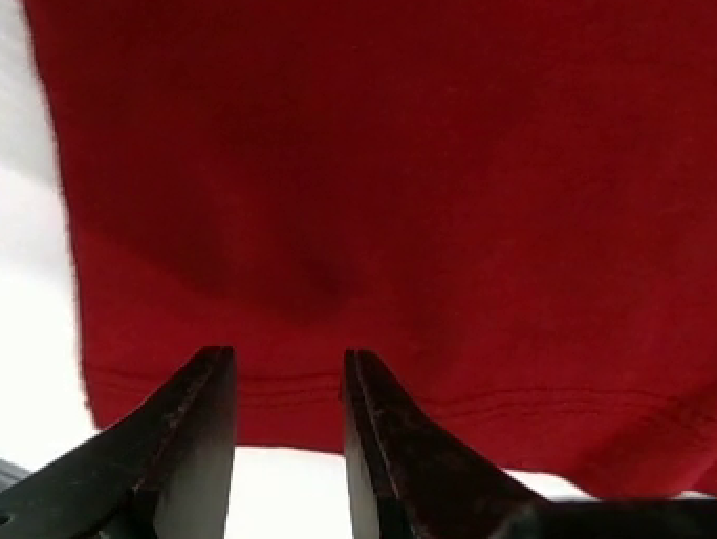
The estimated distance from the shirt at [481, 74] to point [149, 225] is 6.3 cm.
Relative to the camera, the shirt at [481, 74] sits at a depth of 12.6 cm.
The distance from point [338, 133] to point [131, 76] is 3.4 cm.
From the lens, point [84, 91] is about 12.8 cm away.
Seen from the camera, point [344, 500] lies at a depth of 21.4 cm.
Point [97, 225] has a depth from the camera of 14.7 cm.
